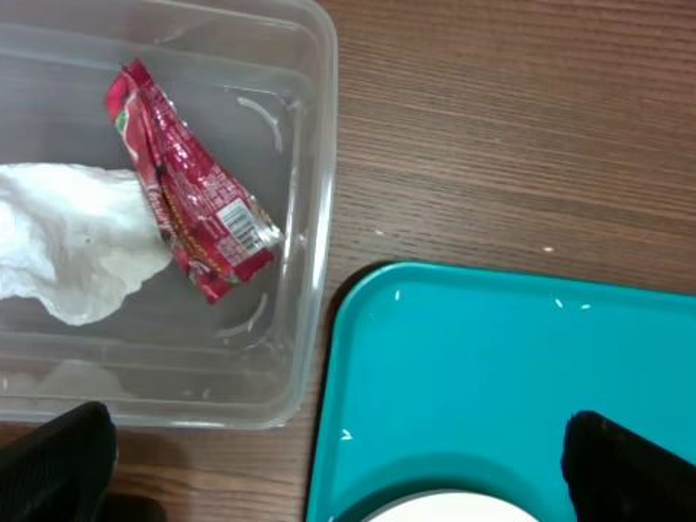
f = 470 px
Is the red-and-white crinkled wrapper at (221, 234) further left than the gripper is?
yes
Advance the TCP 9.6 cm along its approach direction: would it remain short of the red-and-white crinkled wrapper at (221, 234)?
yes
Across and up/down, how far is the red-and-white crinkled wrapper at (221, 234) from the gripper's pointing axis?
left: 7.1 cm and down: 3.6 cm
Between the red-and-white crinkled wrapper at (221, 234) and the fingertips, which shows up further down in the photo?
the fingertips
